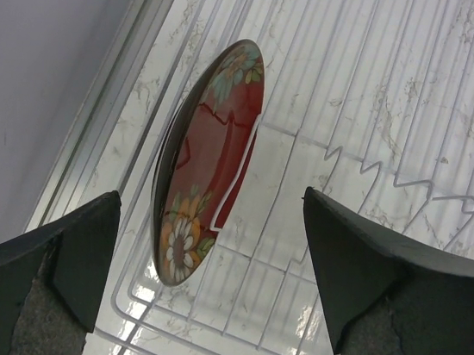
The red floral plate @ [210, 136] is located 0.071 meters from the end effector's fingertips.
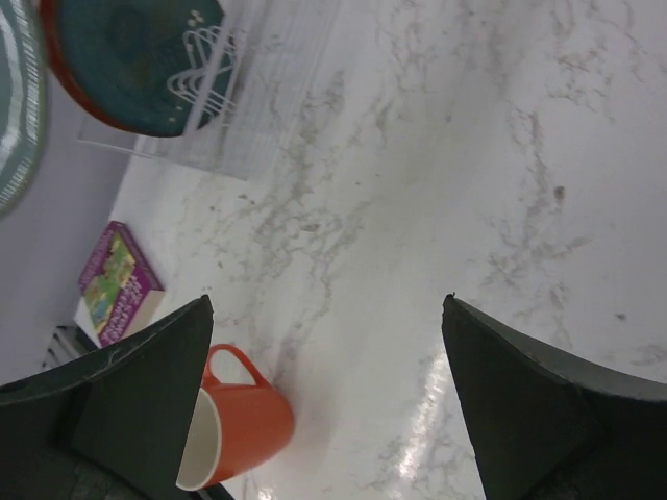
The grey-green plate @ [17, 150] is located 0.182 meters from the end effector's fingertips.
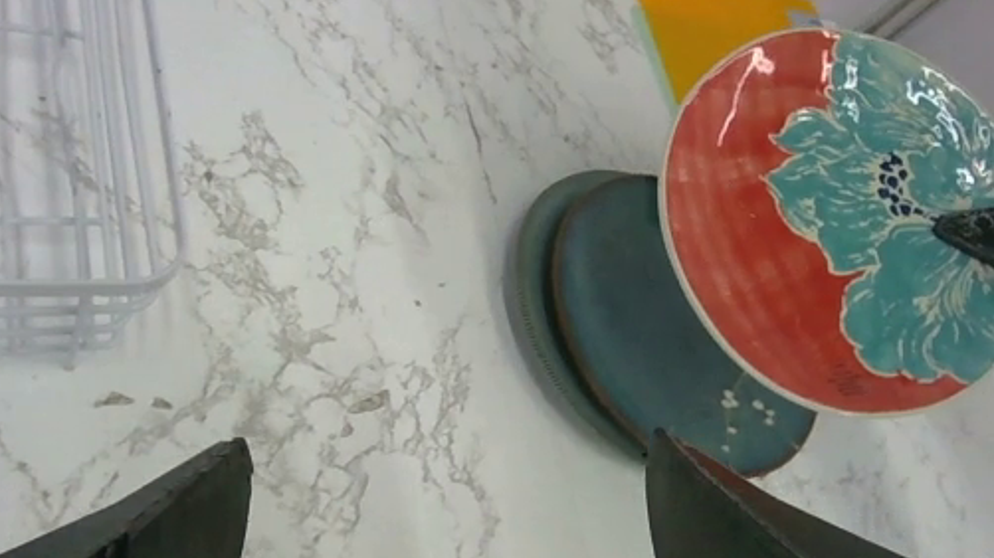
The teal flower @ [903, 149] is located 0.406 meters from the end effector's fingertips.
